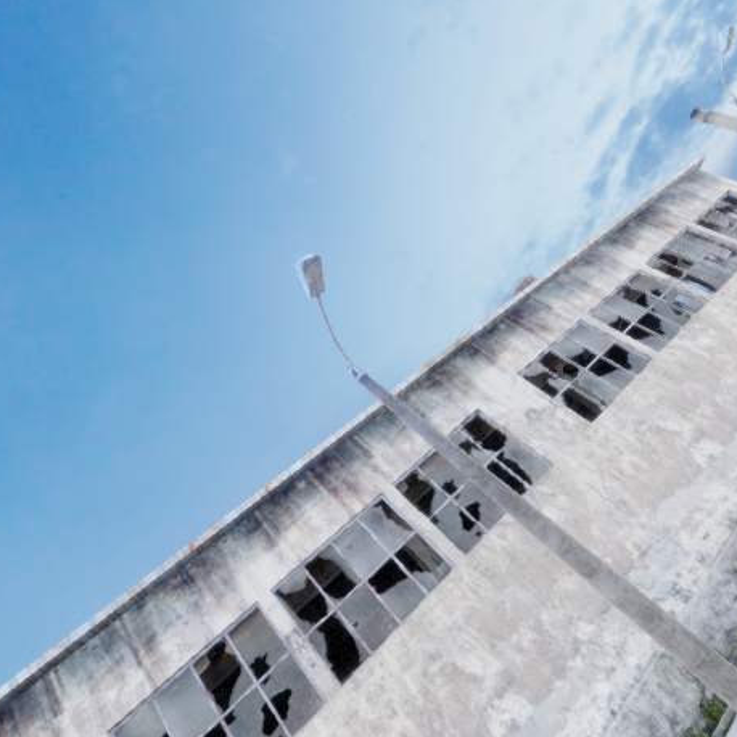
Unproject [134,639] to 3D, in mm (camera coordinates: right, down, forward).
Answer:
(-5390, 6148, 12036)

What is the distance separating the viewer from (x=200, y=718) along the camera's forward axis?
20.4 meters

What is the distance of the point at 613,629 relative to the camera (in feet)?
40.1

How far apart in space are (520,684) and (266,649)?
13.0 meters

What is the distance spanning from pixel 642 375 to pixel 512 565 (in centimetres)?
790

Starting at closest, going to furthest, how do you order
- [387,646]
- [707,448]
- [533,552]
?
[387,646], [533,552], [707,448]

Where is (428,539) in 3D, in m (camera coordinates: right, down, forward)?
(1.49, 4.31, 13.62)

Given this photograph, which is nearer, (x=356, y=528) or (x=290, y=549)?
(x=290, y=549)

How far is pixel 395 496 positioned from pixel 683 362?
34.6ft

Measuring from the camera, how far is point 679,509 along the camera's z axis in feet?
46.1

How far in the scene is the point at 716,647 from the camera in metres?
12.0

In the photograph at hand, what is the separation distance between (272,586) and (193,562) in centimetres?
214

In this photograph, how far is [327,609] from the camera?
2384 centimetres

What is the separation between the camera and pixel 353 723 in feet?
36.4

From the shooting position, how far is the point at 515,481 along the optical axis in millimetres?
34909

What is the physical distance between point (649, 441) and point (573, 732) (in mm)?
7772

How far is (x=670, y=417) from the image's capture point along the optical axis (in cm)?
1588

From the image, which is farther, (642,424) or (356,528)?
(356,528)

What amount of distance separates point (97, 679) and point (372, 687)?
19.7 ft

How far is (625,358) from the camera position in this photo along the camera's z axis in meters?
33.8

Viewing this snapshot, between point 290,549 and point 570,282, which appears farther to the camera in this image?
point 570,282

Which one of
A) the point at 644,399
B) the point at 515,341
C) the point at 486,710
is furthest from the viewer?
the point at 515,341

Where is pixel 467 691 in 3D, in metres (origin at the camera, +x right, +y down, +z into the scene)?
(2.02, 6.68, 11.47)
